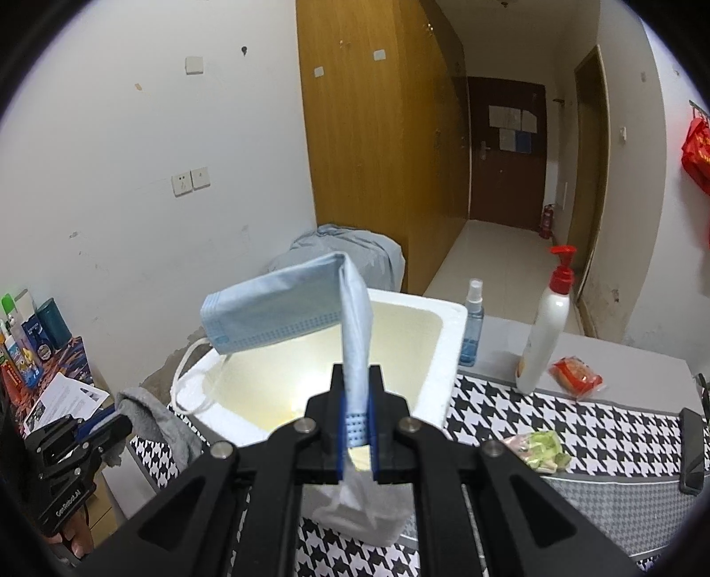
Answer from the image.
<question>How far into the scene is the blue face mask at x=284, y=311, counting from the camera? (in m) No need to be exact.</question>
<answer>0.14 meters</answer>
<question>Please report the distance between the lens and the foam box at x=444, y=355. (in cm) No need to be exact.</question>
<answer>17 centimeters</answer>
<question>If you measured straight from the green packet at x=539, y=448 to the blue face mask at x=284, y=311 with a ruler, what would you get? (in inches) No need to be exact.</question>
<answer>11 inches</answer>
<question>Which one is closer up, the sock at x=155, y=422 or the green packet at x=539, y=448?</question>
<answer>The sock</answer>
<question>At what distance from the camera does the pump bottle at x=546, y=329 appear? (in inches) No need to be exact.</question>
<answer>10 inches</answer>
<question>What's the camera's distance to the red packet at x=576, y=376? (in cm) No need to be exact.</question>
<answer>28 centimeters</answer>
